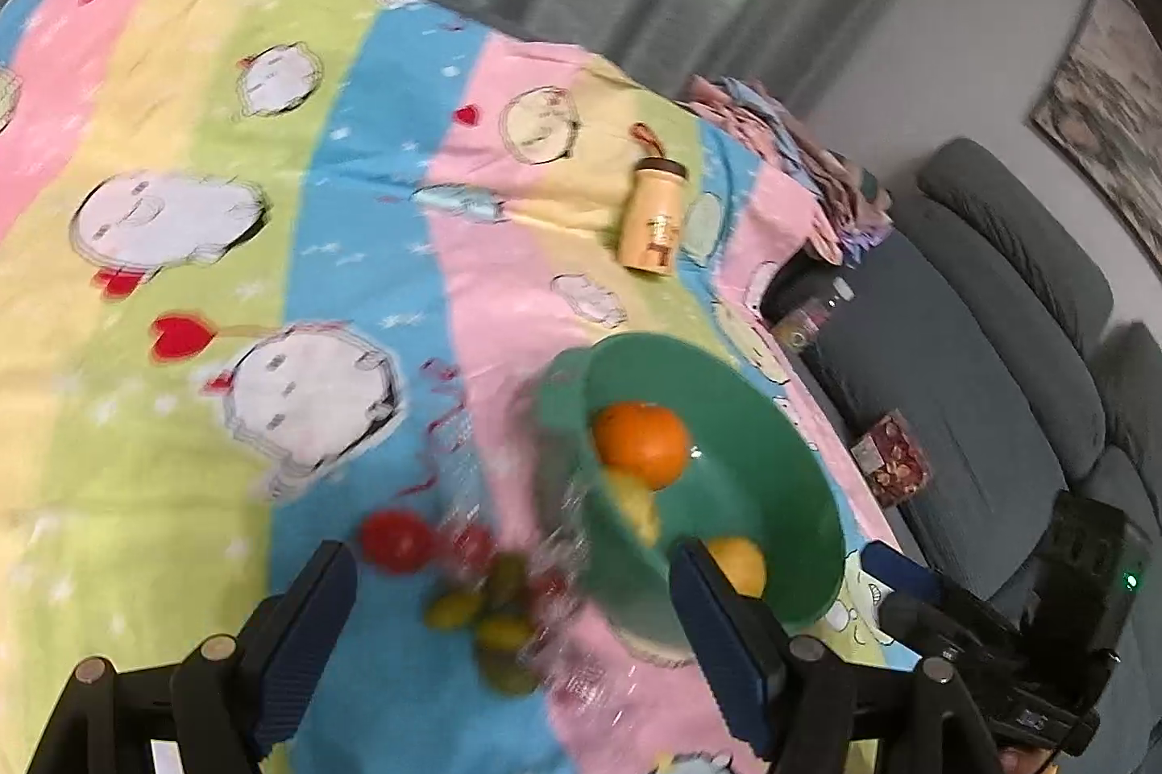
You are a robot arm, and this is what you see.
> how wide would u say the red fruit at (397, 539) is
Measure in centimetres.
About 3.6 centimetres
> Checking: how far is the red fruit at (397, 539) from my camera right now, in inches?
About 8.3 inches
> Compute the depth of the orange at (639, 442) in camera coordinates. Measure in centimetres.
About 28.6 centimetres
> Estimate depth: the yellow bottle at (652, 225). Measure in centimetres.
About 52.2 centimetres
